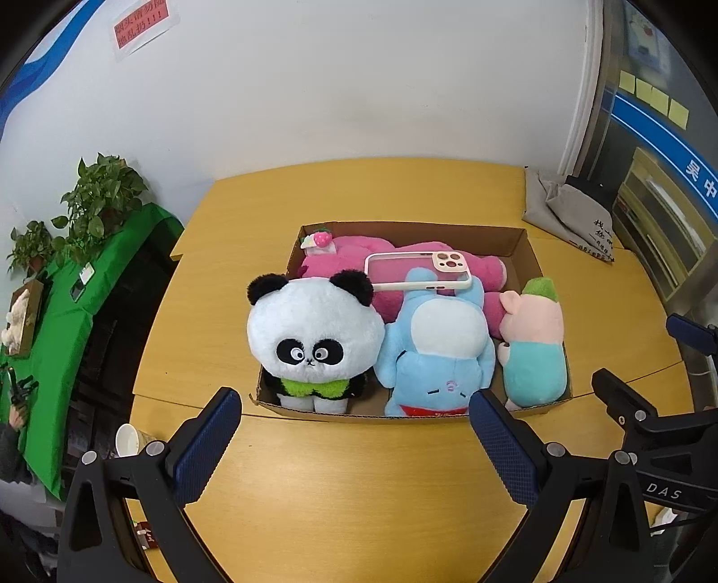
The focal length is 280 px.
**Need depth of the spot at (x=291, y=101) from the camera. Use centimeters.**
64.1 cm

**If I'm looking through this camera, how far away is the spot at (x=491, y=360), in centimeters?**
36.0 cm

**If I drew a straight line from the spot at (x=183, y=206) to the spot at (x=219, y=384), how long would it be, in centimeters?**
90.6 cm

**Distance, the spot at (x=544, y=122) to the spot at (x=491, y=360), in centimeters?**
87.3 cm

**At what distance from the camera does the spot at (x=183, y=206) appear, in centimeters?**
94.5 cm

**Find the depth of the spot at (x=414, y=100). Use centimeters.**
63.7 cm

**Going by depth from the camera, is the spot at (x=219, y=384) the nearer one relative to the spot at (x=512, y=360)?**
No

